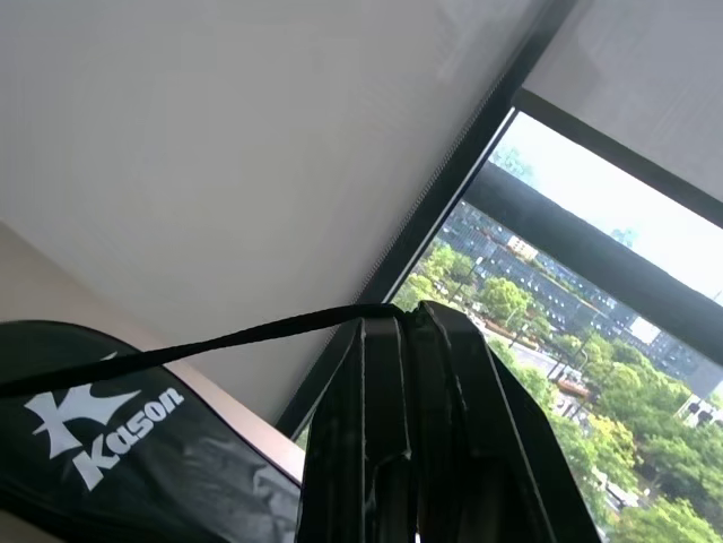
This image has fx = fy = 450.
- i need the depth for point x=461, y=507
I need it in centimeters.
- 6.2 cm
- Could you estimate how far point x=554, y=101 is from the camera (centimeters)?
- 87.0 cm
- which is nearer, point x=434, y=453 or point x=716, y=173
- Point x=434, y=453
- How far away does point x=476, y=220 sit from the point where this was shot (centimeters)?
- 95.1 cm
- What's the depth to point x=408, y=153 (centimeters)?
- 87.6 cm
